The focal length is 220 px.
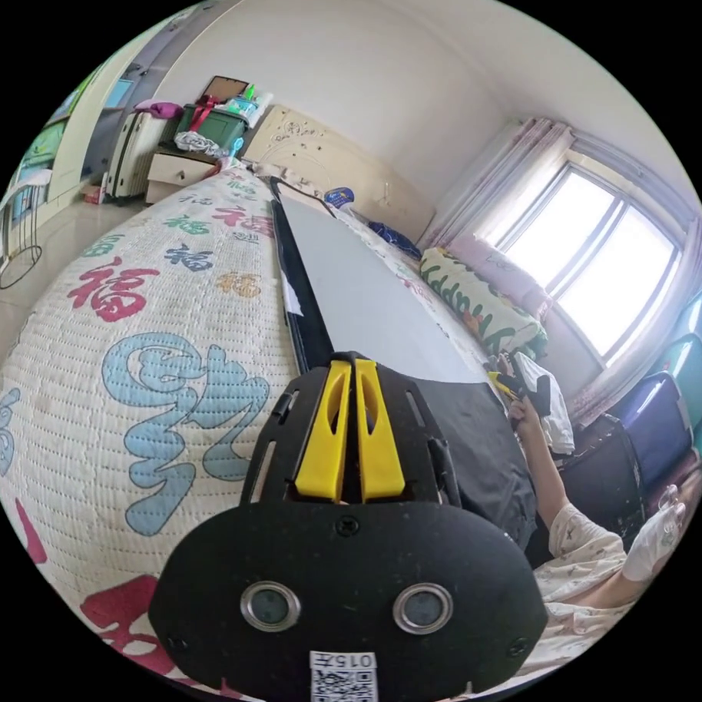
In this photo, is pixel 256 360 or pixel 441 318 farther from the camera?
pixel 441 318

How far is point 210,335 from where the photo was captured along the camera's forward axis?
0.242 meters

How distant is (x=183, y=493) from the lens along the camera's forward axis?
4.75 inches

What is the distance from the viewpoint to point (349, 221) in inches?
63.49

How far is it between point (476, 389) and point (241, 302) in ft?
2.013

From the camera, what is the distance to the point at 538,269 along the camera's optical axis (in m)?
1.686

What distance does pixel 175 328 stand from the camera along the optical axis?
216mm

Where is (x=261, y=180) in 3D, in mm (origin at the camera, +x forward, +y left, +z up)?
(1268, 684, 1306)

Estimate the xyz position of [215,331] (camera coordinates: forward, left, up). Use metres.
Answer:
(0.250, 0.177, 0.026)

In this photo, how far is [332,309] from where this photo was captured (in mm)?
420

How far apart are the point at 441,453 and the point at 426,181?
10.392 feet

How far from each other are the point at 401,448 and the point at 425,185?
124.83 inches

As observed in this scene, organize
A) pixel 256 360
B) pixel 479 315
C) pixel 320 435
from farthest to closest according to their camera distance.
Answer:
1. pixel 479 315
2. pixel 256 360
3. pixel 320 435

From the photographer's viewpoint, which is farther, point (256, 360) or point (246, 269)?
point (246, 269)

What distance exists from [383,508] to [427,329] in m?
0.676

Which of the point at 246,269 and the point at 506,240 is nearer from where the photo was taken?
the point at 246,269

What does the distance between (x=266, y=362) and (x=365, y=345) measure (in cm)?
19.0

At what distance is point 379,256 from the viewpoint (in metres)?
1.208

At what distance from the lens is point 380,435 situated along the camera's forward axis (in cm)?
7.6

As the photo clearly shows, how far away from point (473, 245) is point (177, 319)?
6.512 feet

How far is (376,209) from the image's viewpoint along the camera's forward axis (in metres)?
2.268

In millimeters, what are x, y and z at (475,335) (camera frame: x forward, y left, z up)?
(1275, -816, 107)

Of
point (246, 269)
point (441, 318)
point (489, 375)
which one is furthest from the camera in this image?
point (441, 318)
